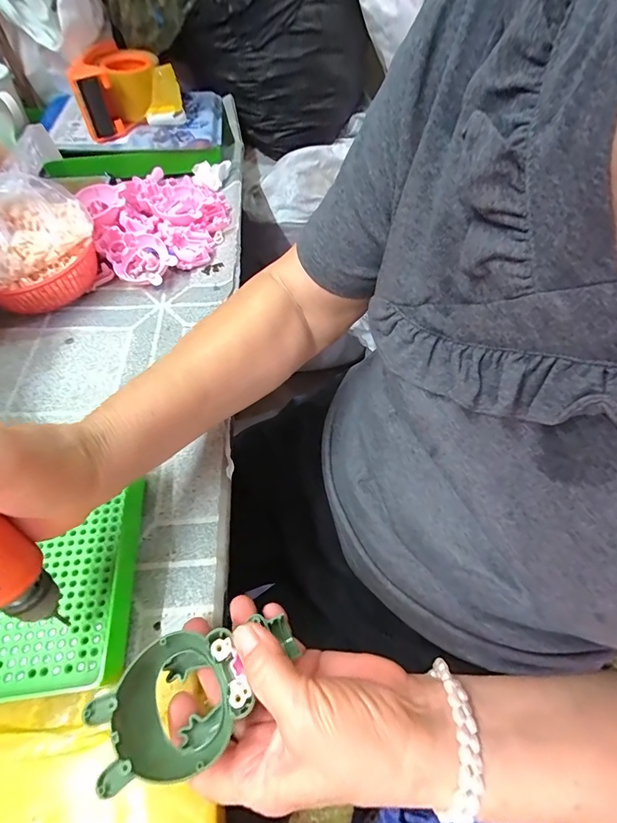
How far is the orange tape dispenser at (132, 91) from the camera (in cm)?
53.7
